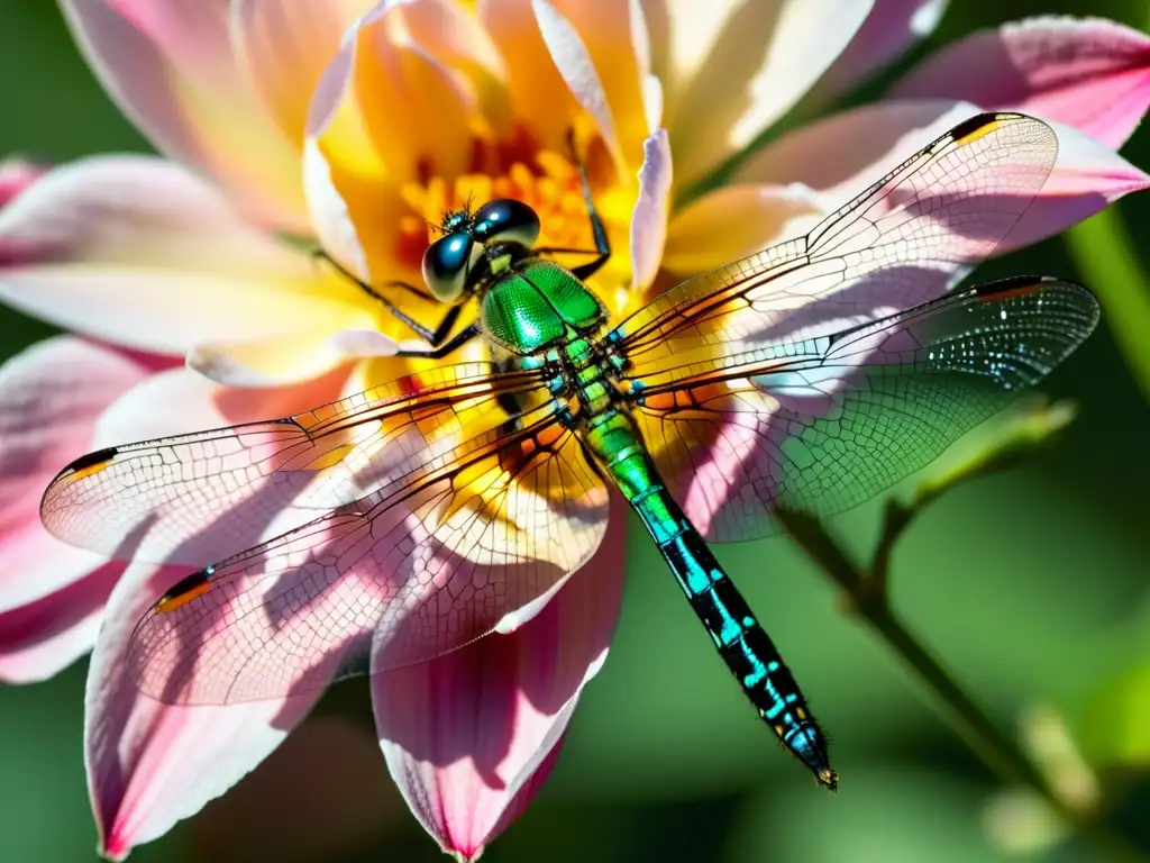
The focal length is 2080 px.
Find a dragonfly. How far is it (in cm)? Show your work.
Location: (581, 427)
Edge pixels: (130, 644), (1064, 282)
Size in the image = sqrt((1064 - 130)^2 + (644 - 282)^2) = 1002 px
Real size: about 7.4 cm
Depth = focal length * real size / size in the image = 2080 * 7.4 / 1002 = 15.4 cm
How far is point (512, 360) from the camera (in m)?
0.166
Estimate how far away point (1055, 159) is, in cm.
14.5
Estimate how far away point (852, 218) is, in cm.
15.4
